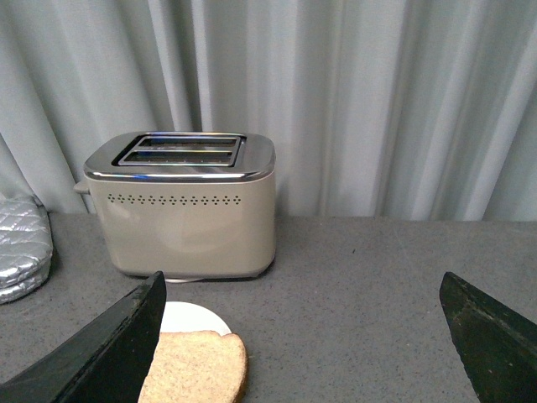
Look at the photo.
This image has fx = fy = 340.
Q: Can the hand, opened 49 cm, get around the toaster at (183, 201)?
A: Yes
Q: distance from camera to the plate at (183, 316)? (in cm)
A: The camera is 43.5 cm from the plate at (183, 316).
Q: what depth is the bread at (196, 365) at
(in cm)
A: The depth is 36.1 cm.
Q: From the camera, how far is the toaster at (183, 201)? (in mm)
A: Roughly 420 mm.
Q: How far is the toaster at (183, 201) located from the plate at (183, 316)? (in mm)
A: About 152 mm, straight-line.
